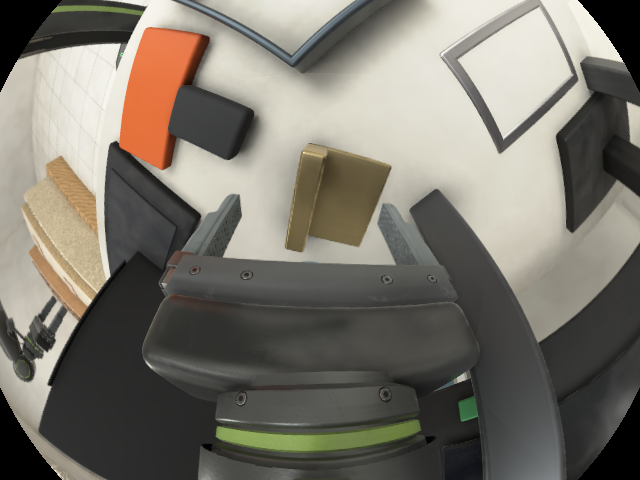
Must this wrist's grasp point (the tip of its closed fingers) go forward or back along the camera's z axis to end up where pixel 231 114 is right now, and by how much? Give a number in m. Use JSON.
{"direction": "back", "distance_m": 0.023}

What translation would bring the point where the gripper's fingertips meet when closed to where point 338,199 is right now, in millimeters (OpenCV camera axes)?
(25, -15, 40)

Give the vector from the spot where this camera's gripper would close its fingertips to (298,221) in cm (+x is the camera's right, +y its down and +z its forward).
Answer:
(-1.2, 0.8, 2.4)

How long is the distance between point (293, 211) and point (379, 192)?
3.27 inches

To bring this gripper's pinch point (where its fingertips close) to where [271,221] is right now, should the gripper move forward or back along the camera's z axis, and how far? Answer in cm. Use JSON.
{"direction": "forward", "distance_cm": 6.5}

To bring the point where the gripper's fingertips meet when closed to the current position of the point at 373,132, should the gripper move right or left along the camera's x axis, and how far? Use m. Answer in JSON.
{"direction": "right", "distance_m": 0.052}

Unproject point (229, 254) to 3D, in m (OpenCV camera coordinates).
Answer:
(-0.120, 0.019, 0.265)

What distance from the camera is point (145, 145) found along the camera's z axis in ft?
0.527

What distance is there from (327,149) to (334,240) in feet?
0.331

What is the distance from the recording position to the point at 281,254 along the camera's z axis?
25.5 centimetres

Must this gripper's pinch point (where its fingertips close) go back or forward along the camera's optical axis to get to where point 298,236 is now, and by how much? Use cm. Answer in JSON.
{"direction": "forward", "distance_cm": 3.4}

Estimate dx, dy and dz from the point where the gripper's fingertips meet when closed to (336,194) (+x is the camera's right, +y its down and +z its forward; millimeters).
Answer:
(22, -19, 37)

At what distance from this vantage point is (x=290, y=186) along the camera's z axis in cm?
20.0

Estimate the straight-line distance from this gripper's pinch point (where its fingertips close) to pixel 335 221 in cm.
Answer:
6.0

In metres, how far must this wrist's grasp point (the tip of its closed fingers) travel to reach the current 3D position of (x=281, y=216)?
0.069

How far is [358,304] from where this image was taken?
0.215ft

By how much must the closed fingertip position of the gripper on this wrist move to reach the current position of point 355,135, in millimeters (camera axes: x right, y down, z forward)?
(37, -65, 3)

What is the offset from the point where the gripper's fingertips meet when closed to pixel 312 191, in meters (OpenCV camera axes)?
(0.001, -0.015, 0.005)

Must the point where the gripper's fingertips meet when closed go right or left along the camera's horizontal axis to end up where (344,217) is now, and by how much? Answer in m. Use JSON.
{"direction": "right", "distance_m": 0.032}

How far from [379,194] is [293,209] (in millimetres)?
83
